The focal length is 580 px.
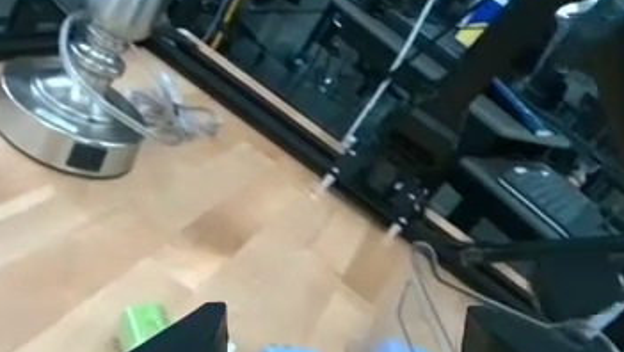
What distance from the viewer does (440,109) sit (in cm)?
69.4

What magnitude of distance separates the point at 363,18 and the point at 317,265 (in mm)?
753

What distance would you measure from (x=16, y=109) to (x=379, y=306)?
372mm

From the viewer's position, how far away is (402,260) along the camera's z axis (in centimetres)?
70.1

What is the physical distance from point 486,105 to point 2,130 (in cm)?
91.2

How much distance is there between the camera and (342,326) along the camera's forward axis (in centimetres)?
50.7

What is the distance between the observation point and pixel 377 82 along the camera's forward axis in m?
1.186

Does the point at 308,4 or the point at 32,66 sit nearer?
the point at 32,66

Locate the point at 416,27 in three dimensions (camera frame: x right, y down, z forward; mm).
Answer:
(205, -290, 1174)

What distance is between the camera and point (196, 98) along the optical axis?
0.740m

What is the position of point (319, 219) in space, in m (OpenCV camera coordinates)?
(0.007, 0.051, 0.662)

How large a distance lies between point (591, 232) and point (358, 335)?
0.699 meters

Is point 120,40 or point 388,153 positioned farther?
point 388,153

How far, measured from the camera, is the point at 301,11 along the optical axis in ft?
12.286

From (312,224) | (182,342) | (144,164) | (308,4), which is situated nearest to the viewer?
(182,342)

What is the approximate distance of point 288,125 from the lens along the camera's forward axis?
80.9 cm

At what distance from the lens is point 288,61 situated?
3.838 m

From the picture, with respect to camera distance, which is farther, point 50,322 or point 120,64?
point 120,64

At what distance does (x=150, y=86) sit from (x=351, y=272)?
32.5 centimetres

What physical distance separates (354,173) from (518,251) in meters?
0.229

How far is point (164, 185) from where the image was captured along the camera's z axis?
1.732ft

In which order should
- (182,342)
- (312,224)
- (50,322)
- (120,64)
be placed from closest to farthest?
(182,342) → (50,322) → (120,64) → (312,224)

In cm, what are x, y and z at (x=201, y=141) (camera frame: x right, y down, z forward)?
(-12.4, -3.8, 64.7)
